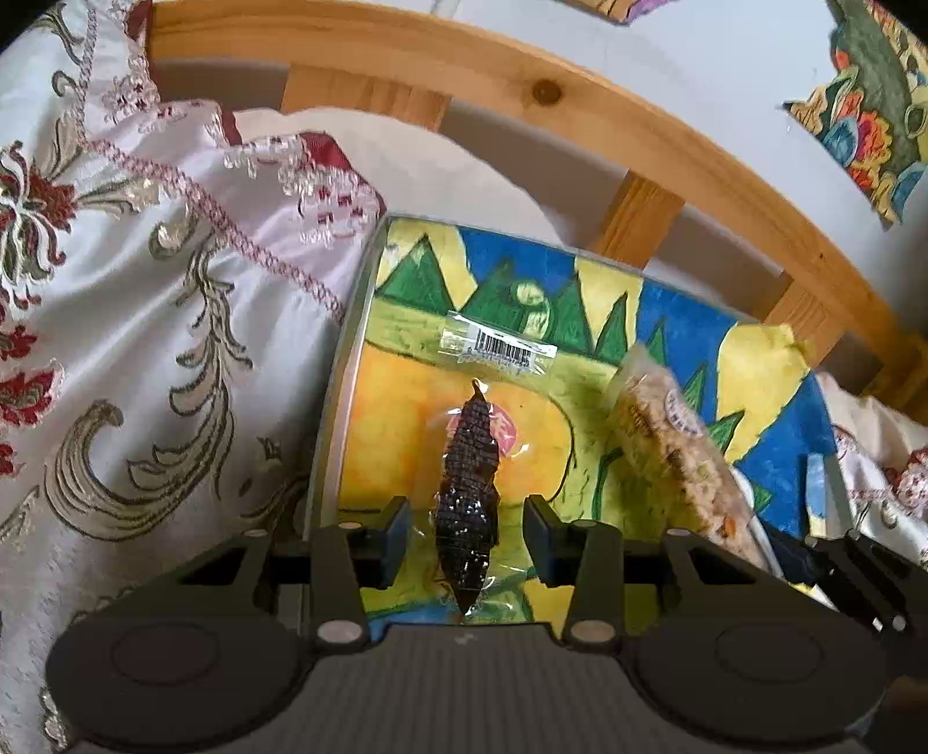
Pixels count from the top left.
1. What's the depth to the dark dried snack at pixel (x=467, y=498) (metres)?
0.154 metres
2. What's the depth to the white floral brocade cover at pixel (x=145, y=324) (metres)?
0.139 metres
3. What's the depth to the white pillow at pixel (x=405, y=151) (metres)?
0.230 metres
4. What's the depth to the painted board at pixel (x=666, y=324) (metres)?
0.279 metres
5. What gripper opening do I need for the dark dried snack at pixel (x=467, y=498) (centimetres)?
2.2 centimetres
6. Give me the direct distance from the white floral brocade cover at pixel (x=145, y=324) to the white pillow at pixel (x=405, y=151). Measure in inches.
7.1 inches
